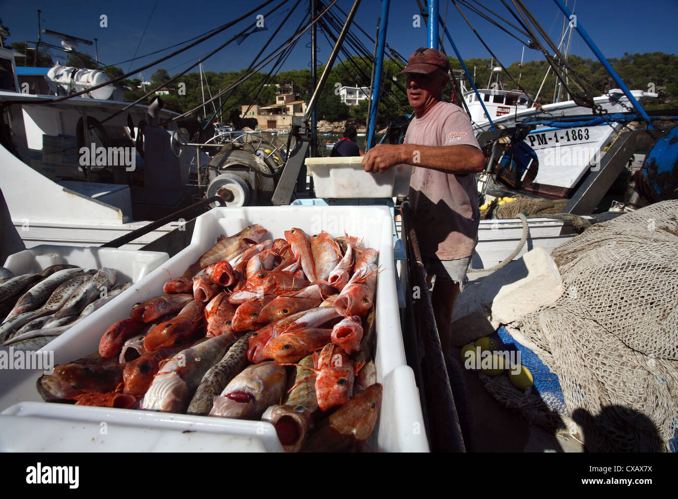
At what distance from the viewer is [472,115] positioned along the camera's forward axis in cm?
1939

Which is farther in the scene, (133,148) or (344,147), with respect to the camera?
(133,148)

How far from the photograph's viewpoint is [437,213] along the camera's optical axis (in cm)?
289

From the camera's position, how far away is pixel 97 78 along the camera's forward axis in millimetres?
7879

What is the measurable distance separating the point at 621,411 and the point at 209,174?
287 inches

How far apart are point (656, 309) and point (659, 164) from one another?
437 cm

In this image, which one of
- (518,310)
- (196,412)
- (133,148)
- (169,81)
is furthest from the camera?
(133,148)

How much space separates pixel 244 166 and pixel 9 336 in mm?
5175

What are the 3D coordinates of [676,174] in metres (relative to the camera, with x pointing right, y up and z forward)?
(6.05, 1.34, 5.78)

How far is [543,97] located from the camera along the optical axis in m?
44.7

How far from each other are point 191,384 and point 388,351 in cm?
92

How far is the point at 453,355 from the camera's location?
425cm

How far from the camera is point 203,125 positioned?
9.88 meters

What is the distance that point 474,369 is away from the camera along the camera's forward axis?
13.2ft

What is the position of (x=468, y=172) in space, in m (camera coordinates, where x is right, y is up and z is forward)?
(0.93, 0.55, 2.31)

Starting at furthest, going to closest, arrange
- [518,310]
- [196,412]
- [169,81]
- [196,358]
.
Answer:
1. [169,81]
2. [518,310]
3. [196,358]
4. [196,412]

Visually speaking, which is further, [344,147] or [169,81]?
[344,147]

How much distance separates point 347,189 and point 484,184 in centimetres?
809

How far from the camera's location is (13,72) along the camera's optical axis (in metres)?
7.63

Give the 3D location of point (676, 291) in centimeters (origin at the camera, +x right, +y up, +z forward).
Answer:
(336, -42, 321)

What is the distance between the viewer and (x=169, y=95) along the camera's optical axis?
131 feet

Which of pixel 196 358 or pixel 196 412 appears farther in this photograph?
pixel 196 358

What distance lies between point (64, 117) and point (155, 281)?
9.11 m
